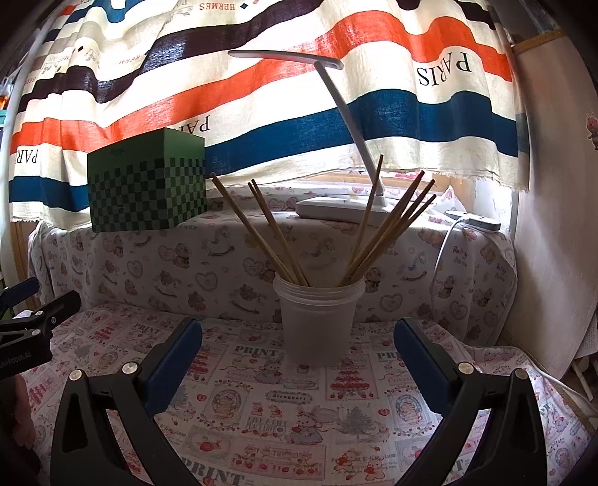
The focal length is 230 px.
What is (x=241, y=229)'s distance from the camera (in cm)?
27.9

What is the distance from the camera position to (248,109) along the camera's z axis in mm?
339

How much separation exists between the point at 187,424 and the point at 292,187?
36.3 cm

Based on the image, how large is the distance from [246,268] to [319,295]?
0.130 meters

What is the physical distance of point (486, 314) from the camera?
0.306 meters

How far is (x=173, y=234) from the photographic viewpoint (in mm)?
283

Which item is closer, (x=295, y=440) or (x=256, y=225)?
(x=295, y=440)

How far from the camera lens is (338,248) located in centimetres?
28.4

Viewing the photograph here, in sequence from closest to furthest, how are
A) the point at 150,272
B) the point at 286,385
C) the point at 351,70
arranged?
1. the point at 286,385
2. the point at 351,70
3. the point at 150,272

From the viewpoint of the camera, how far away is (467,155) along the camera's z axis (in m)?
0.211

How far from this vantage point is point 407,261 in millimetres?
283

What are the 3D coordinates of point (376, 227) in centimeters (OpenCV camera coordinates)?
(9.6, -3.1, 27.3)

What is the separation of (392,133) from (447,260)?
0.633 ft

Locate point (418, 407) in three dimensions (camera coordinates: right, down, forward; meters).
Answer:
(0.116, 0.151, 0.163)

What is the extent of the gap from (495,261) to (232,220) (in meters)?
0.413

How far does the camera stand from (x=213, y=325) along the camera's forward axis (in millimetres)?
305

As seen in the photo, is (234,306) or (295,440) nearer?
(295,440)

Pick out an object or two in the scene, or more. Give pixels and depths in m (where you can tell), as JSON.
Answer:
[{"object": "printed tablecloth", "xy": [284, 419], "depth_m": 0.165}, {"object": "white desk lamp", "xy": [336, 207], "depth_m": 0.280}, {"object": "translucent white cup", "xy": [318, 321], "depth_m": 0.212}, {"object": "wall", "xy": [553, 243]}]
